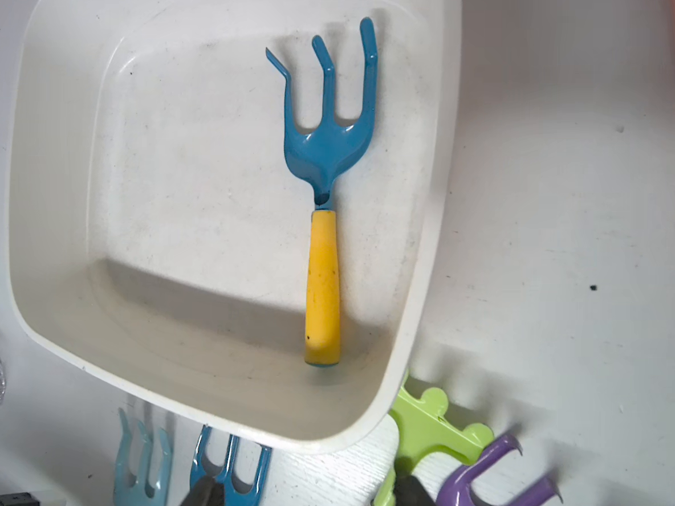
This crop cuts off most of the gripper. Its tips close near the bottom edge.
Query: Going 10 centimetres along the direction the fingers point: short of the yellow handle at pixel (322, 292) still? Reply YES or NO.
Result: YES
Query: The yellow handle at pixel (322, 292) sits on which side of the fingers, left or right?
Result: right
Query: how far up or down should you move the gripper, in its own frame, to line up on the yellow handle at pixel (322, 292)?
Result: down: 4.0 centimetres
